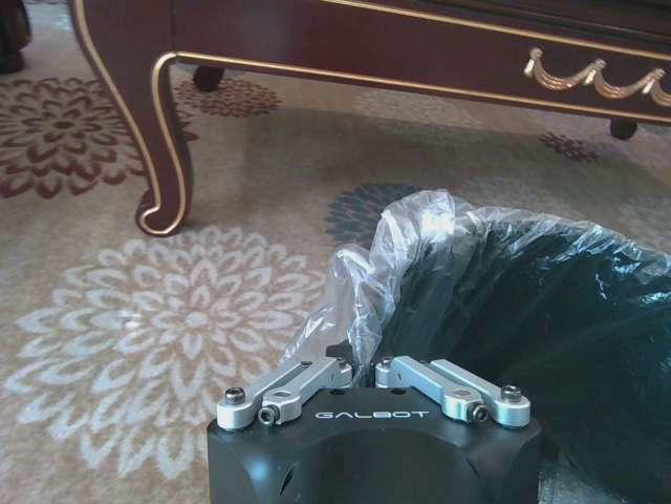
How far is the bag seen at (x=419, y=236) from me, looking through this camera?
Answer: 8.6 in
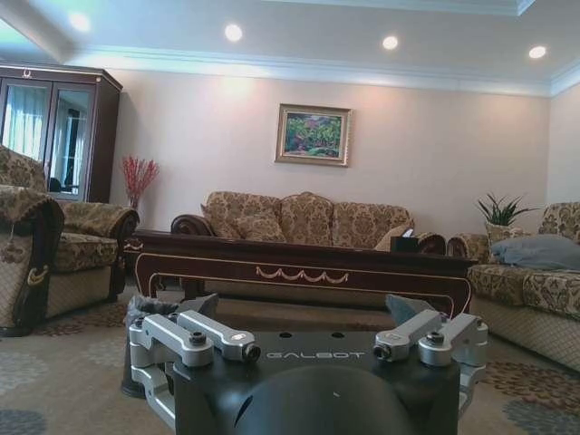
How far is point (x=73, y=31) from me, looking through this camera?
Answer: 146.3 in
